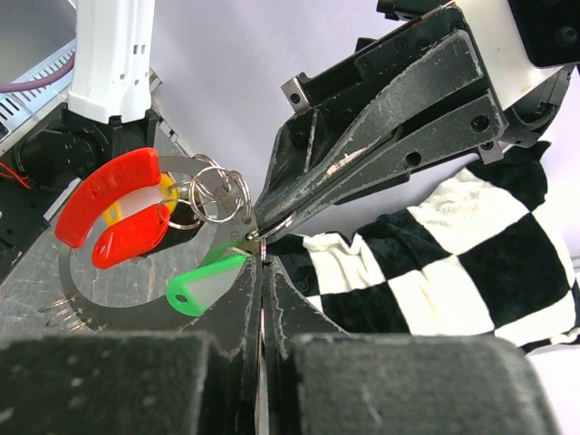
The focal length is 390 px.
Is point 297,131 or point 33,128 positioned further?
point 33,128

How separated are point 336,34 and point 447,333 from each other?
517 millimetres

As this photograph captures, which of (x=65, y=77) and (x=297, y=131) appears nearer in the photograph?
(x=297, y=131)

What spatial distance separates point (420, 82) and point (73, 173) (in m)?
0.338

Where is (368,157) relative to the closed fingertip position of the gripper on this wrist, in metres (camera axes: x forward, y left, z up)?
(0.031, -0.046, 0.045)

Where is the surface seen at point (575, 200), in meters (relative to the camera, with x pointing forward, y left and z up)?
(0.737, -0.516, 0.030)

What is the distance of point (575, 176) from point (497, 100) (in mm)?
661

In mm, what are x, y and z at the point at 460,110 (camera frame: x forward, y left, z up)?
(177, -75, 47)

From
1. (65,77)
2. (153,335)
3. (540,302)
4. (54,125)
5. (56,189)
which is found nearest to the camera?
(153,335)

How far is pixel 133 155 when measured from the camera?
0.167 meters

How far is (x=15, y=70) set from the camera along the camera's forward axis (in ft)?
1.449

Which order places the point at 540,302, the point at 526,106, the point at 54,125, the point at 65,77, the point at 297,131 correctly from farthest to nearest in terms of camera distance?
1. the point at 540,302
2. the point at 65,77
3. the point at 54,125
4. the point at 526,106
5. the point at 297,131

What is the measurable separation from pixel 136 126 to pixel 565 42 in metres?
0.342

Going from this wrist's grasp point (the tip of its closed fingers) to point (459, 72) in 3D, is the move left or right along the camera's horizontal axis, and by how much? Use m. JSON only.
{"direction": "right", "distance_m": 0.083}

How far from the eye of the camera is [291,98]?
22.6 cm

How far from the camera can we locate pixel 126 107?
357 millimetres

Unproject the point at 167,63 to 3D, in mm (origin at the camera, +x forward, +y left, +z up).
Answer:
(659, 211, 263)

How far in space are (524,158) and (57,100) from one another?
0.726 metres

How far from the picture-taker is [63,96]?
48.6 centimetres

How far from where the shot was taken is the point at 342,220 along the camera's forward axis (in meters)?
0.851

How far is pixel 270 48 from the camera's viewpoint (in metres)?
0.627

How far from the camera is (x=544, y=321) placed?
27.45 inches

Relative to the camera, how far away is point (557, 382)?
0.749 metres

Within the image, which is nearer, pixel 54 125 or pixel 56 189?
pixel 54 125

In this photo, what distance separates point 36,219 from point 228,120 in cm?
39.6

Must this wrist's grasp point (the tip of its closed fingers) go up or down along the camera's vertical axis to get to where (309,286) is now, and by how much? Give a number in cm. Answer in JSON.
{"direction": "down", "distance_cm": 10.5}

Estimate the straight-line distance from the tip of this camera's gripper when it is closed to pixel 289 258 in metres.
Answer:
0.585
